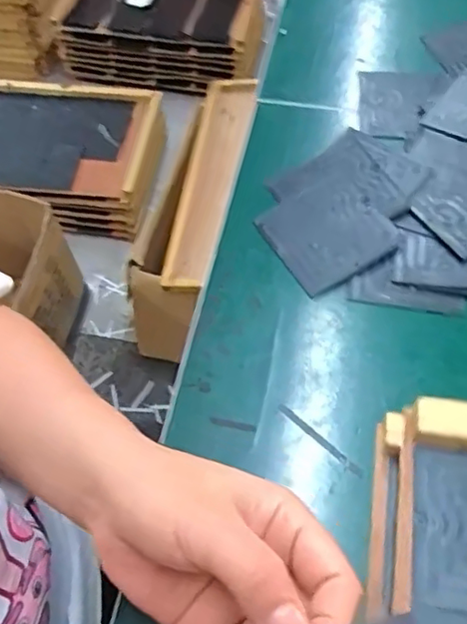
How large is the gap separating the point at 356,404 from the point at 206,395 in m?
0.09

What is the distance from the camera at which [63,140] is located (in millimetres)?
1349

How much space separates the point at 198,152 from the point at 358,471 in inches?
36.06

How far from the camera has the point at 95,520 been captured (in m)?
0.27

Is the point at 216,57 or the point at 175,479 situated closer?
the point at 175,479

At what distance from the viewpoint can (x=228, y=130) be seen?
1.16 metres

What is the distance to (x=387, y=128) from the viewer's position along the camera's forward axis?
48.3 centimetres

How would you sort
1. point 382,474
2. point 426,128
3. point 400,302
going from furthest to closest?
point 426,128
point 400,302
point 382,474

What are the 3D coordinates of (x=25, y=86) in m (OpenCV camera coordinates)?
(-0.474, -0.515, 1.407)

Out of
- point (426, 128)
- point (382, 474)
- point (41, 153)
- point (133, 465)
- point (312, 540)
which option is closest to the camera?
point (312, 540)

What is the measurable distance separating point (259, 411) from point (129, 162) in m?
1.01

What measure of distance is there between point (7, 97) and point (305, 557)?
4.611 feet

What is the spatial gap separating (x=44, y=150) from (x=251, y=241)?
1.04m

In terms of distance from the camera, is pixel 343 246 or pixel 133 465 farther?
pixel 343 246

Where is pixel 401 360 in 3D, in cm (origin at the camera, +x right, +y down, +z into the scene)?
(10.9, 3.2, 38.1)

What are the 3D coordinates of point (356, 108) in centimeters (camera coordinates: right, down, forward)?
(10.4, -17.1, 50.1)

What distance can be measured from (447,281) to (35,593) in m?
0.31

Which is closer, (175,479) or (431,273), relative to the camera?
(175,479)

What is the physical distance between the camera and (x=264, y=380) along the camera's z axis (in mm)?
380

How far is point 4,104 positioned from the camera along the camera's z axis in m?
1.40

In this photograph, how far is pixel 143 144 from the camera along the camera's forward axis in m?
1.32

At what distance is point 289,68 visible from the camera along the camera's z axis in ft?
1.74

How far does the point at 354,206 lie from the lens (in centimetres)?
43.2
